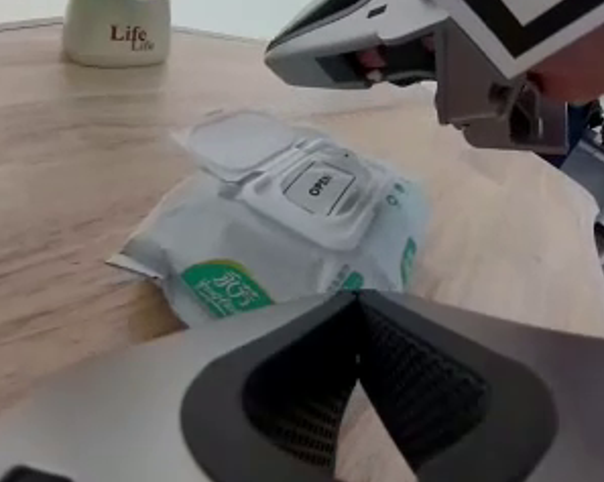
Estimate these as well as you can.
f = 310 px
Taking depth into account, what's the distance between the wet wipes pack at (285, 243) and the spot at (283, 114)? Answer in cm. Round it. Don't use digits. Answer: twenty-three centimetres
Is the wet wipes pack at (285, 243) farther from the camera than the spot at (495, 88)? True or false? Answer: true
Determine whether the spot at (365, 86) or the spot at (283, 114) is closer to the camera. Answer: the spot at (365, 86)
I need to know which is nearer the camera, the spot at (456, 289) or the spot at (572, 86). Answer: the spot at (572, 86)
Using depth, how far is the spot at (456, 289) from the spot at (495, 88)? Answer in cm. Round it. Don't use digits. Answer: sixteen centimetres
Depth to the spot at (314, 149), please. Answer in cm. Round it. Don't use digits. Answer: twenty centimetres
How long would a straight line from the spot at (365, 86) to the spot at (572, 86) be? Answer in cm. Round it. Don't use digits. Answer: nine centimetres
